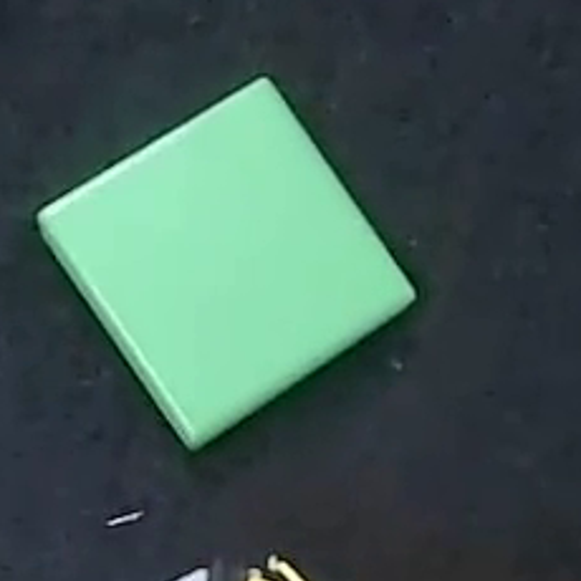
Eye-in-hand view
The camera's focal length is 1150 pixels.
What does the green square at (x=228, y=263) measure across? 3.5 centimeters
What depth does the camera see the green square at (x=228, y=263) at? 14.4 centimeters
